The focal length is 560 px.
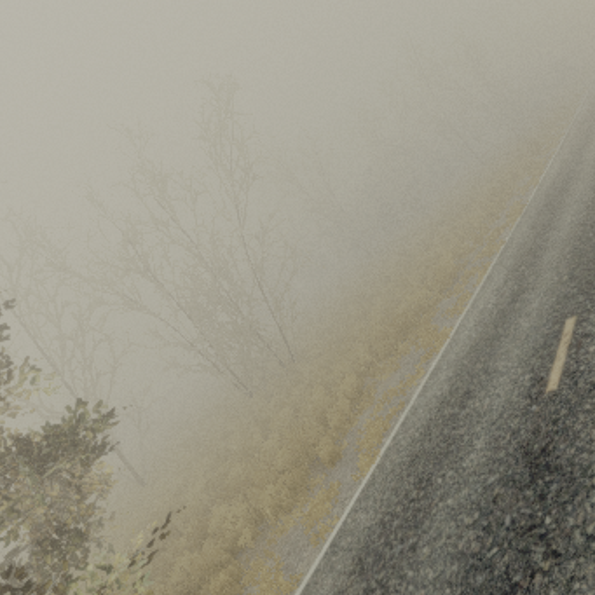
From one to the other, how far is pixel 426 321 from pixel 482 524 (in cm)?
922

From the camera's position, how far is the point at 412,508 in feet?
23.6

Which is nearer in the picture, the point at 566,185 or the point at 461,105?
the point at 566,185

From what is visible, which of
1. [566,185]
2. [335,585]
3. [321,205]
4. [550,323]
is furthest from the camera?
[321,205]

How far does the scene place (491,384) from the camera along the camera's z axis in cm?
831

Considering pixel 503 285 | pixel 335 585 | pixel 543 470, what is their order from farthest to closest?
1. pixel 503 285
2. pixel 335 585
3. pixel 543 470

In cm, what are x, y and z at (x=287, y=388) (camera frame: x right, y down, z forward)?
(-17, 322, 2165)

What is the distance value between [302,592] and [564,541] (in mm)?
4149

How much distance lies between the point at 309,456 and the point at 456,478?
607cm

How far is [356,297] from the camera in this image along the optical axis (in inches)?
1079

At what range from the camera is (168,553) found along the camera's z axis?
46.3 ft

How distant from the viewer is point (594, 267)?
8.90m

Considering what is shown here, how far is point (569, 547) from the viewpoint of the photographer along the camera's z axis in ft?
15.2

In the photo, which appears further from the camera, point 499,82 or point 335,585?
point 499,82

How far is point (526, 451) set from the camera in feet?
20.3

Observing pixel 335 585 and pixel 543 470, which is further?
pixel 335 585

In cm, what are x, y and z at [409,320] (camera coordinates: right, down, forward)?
(321, 58, 1550)

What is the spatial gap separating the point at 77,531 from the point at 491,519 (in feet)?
22.6

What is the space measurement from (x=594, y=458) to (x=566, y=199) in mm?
10829

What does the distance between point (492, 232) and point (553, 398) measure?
42.1 feet

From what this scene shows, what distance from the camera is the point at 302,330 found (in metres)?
31.7
